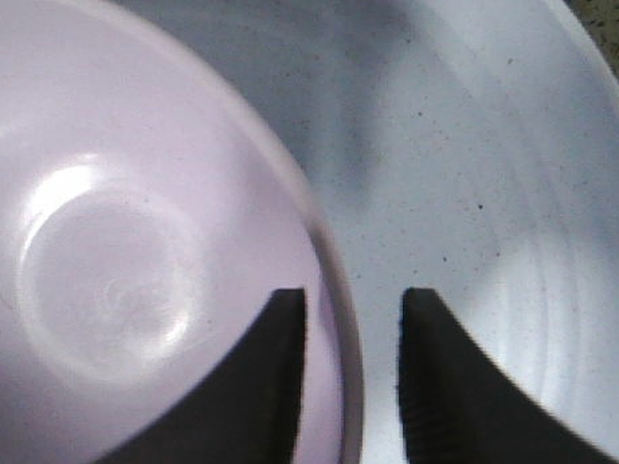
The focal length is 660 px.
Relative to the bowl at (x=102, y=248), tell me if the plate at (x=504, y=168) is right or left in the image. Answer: Right.
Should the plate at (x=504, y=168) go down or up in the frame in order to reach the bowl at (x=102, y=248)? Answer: Down.
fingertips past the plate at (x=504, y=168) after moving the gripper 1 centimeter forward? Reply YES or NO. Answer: NO.
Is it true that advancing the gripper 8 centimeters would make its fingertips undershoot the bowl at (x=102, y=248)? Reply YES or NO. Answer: NO.
